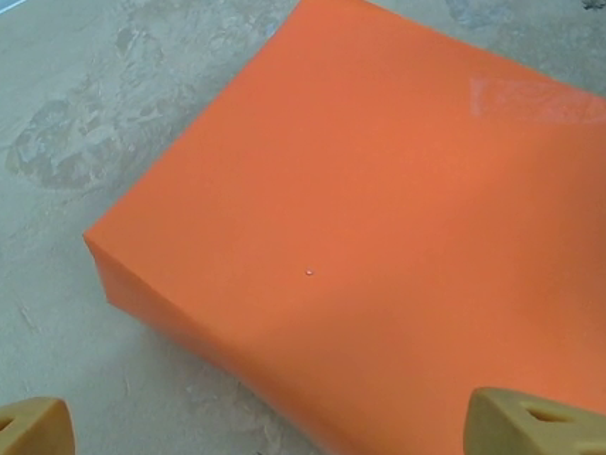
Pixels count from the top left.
how far is the paper located at [378, 261] from point [189, 261] in real life
=> 2.5 inches
Depth reading at point [77, 270]?
=> 10.5 inches
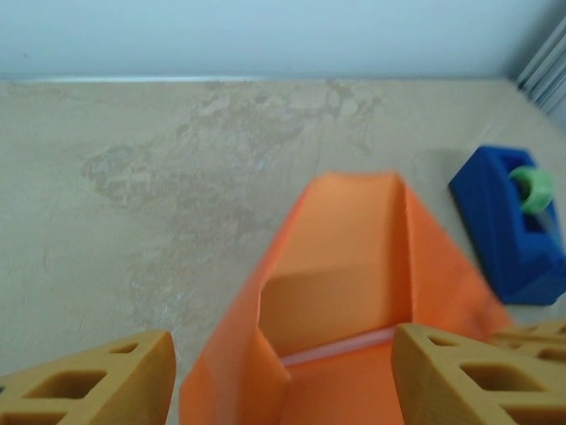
how far is point [40, 23] from point [74, 198] in real life
=> 10.2 inches
Depth reading at point [40, 23]?
=> 17.0 inches
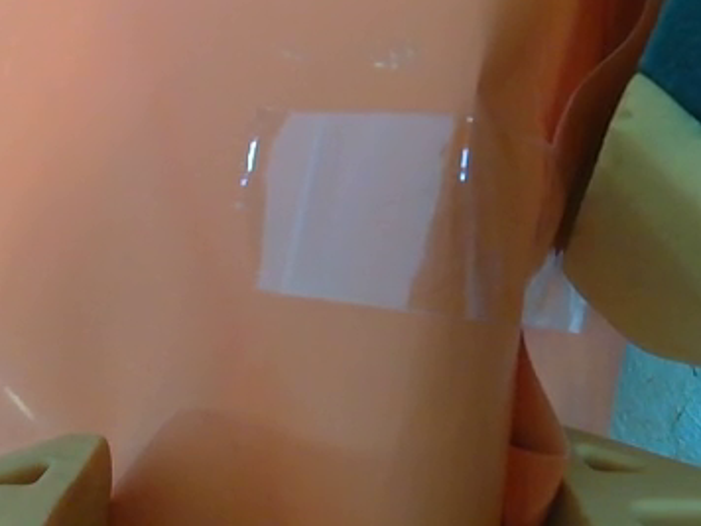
how far is point [414, 69] from point [276, 14] in real life
=> 0.8 inches
Depth reading at point [475, 152]?
=> 3.0 inches
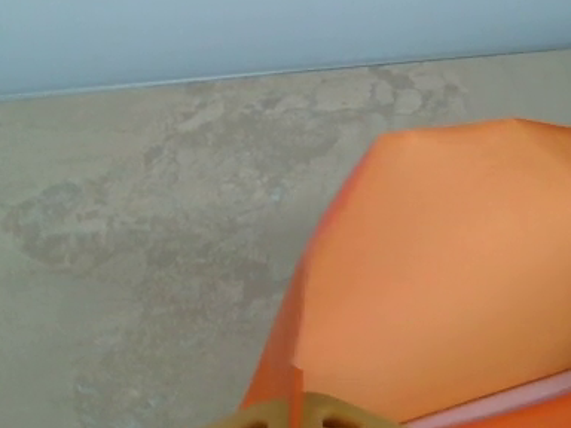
how far is the paper located at [488, 259] from point [268, 190] in real life
=> 11.2 inches
Depth reading at the paper located at [488, 259]?
=> 5.1 inches
